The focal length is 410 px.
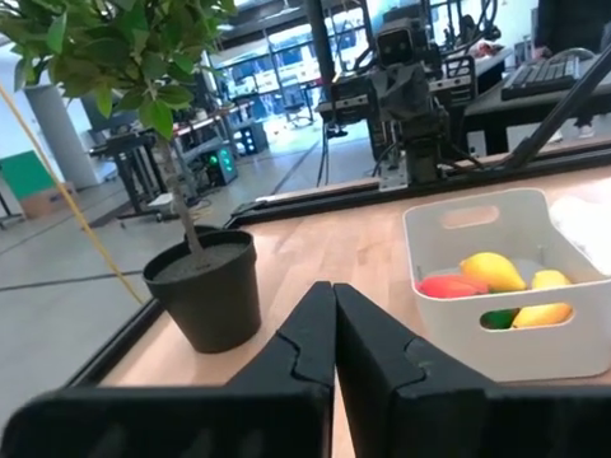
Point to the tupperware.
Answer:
(518, 312)

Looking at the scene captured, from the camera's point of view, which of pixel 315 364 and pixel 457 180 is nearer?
pixel 315 364

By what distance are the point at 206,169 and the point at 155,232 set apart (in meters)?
1.19

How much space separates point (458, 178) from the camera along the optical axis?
697mm

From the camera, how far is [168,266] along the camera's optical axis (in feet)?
1.51

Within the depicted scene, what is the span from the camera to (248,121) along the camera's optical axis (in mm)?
5167

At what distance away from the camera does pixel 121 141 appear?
14.214ft

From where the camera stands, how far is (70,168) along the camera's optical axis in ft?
18.09

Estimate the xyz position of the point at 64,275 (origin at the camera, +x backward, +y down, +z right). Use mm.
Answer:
(-3481, 400, -2075)

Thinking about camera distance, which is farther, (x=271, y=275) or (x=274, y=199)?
(x=274, y=199)

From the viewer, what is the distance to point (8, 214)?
5.57m

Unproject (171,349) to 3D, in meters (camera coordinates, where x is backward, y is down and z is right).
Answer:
(-0.459, 0.135, -0.151)

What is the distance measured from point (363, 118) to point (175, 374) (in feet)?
1.32

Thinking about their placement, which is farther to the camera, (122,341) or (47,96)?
(47,96)

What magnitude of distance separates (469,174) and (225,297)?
1.612 feet

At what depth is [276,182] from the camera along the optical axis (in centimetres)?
412.4

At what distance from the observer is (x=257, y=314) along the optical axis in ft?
1.48

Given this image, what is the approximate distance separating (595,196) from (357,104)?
1.122 ft
